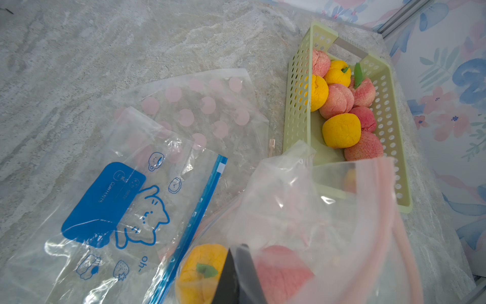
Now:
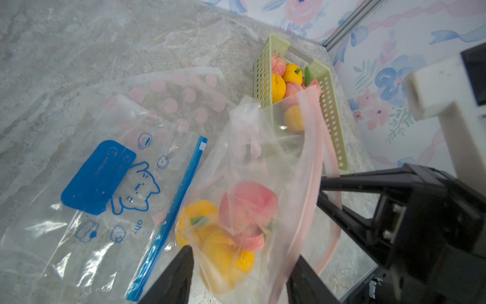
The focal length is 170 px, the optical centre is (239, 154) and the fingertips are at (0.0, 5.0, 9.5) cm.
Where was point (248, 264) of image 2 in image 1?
out of view
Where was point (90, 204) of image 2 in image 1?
[92, 236]
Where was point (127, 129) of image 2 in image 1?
[137, 147]
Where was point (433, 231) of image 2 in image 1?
out of view
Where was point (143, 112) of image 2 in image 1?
[156, 126]
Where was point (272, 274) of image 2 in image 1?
out of view
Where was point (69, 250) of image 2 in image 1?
[68, 287]
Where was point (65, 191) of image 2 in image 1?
[67, 221]
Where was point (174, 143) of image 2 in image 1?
[189, 163]
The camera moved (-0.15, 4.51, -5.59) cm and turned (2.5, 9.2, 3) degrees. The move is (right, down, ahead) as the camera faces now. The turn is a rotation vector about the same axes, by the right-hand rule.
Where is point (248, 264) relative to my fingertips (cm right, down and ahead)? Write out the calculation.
Match in image 1: out of view, so can't triangulate
Estimated depth ≈ 16.1 cm
Right of the camera ≈ 0.9 cm
Down from the camera ≈ 9.8 cm
From the fingertips = (right, down, depth) − fingertips = (0.9, 9.8, 16.1) − (0.0, 5.0, 9.5) = (0.9, 4.8, 6.6) cm
Between the fingers? no
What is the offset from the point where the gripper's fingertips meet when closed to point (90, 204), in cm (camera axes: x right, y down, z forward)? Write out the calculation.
Match in image 1: (92, 236)
Lens distortion: small
With the camera's turn undone = (92, 236) rotated by (-2.5, -9.2, -3) degrees = (37, 271)
Disparity in y = 271 − 204 = 67 px
Pixels from centre = 271 − 154 = 117 px
Depth = (focal length × move down − pixels from centre × move ahead) / disparity = (170 × 4.51 − 117 × (-5.59)) / 67 = (766.7 − (-654.03)) / 67 = 1420.73 / 67 = 21.2 cm
Right of the camera ≈ -18.6 cm
Down from the camera ≈ 5.9 cm
From the fingertips = (right, down, depth) − fingertips = (-18.6, 5.9, 21.2) − (0.0, 5.0, 9.5) = (-18.6, 0.9, 11.7) cm
Between the fingers? no
